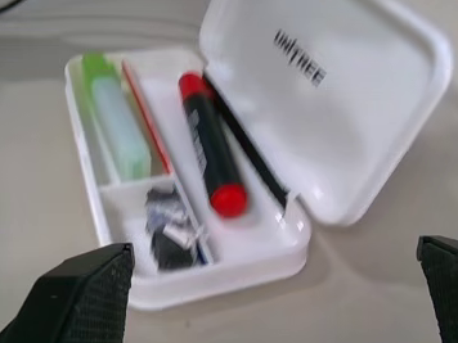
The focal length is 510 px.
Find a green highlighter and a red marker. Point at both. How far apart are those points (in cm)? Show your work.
Green highlighter: at (120, 129), depth ≈ 25.3 cm
Red marker: at (216, 165), depth ≈ 24.3 cm
Offset in the image plane ≈ 5.2 cm
Depth offset = 25.3 - 24.3 = 1.0 cm
Straight-line distance = √(offset in the image plane² + depth offset²) = √(5.2² + 1.0²) = 5.3 cm
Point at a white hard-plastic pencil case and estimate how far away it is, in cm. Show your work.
Pixel: (335, 116)
Opposite edges: (96, 231), (402, 4)
Apparent size = √((402 - 96)² + (231 - 4)²) = 381 px
Physical size ≈ 15.1 cm
Distance = focal length · physical size / apparent size = 510 · 15.1 / 381 = 20.2 cm
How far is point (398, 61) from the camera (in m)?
0.191
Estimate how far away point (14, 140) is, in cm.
27.3
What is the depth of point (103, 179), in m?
0.241
